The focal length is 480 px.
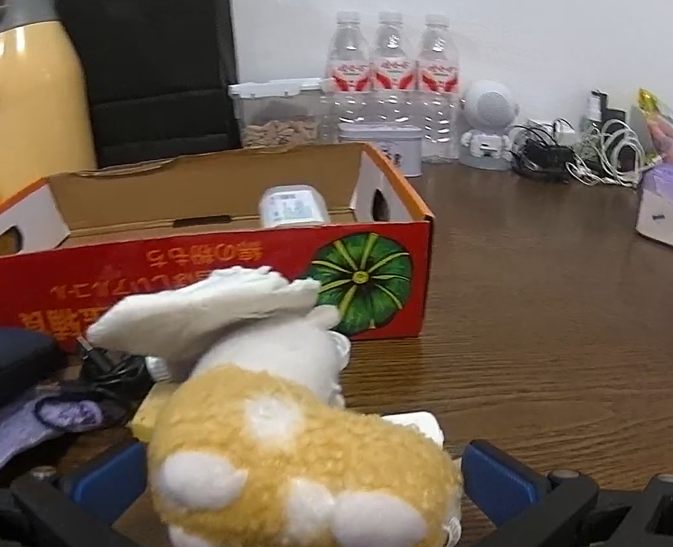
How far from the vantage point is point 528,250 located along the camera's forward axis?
39.4cm

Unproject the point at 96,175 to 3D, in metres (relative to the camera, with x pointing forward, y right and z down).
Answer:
(0.426, -0.233, -0.102)

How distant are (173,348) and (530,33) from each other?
28.88 inches

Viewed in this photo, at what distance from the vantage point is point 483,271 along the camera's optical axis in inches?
13.99

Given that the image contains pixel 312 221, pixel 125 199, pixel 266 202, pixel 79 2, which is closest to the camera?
pixel 312 221

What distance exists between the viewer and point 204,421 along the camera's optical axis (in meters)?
0.131

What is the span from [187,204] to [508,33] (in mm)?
551

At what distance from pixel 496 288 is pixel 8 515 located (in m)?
0.318

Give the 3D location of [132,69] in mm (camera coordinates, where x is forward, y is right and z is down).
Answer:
(564, -265, -280)

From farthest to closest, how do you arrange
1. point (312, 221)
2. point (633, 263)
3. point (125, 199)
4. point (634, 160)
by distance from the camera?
point (634, 160) → point (125, 199) → point (633, 263) → point (312, 221)

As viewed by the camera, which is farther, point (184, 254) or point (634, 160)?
point (634, 160)

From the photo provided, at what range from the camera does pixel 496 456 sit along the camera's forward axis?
114 millimetres

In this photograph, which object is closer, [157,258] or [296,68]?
[157,258]

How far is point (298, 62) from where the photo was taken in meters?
0.672

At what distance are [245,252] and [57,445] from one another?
0.134 m

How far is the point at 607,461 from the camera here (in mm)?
180

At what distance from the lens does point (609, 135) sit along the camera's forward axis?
0.622 m

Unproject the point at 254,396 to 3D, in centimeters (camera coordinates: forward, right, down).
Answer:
(13.8, -2.4, 3.6)

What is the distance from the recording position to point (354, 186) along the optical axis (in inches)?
18.05

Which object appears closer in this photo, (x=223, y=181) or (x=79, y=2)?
(x=223, y=181)

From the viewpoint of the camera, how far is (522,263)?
0.370 meters

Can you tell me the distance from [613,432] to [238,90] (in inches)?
21.19
